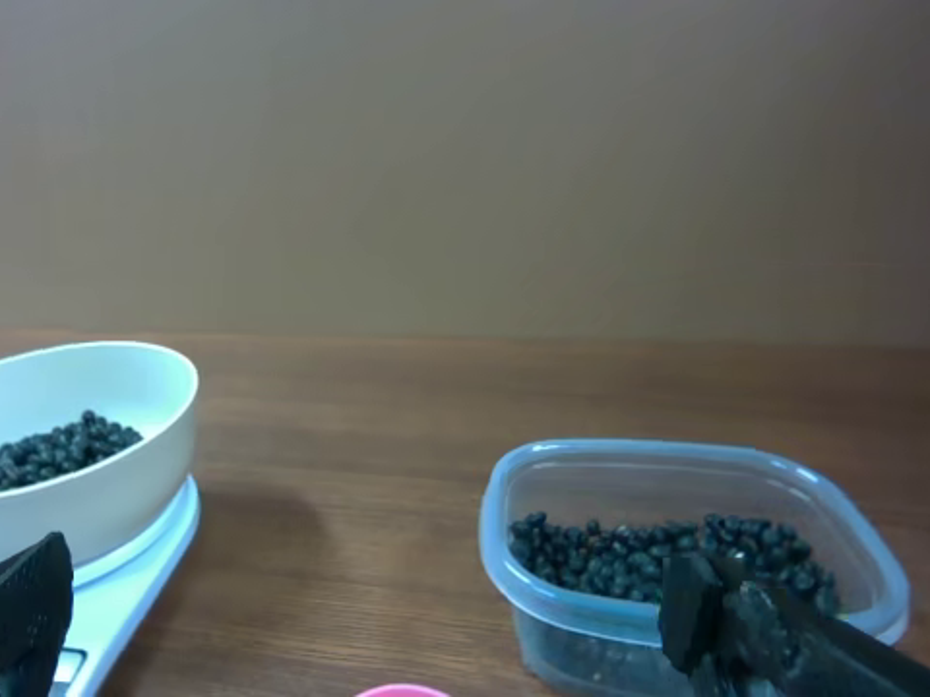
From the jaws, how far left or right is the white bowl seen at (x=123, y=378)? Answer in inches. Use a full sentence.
The left-right offset of the white bowl seen at (x=123, y=378) with respect to the end effector is 7 in left.
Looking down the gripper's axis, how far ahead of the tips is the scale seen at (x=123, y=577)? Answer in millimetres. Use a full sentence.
The approach-axis offset between the TCP and the scale seen at (x=123, y=577) is 175 mm.
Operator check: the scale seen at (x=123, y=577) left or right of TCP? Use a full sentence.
With respect to the fingers, the scale seen at (x=123, y=577) is located on the left.
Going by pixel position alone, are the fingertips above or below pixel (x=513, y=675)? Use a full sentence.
In the image, the fingertips are above pixel (x=513, y=675).
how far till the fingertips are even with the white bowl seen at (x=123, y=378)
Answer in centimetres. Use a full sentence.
Ignoring sideways offset, the white bowl seen at (x=123, y=378) is ahead of the fingertips along the gripper's axis by 29 cm.
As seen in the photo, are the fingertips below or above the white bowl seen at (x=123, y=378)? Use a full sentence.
The fingertips appear below the white bowl seen at (x=123, y=378) in the photo.
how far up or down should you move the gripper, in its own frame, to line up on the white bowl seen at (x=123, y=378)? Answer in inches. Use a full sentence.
For the arm to point straight at the white bowl seen at (x=123, y=378), its up/down shift in the end effector's frame is 5 in down.
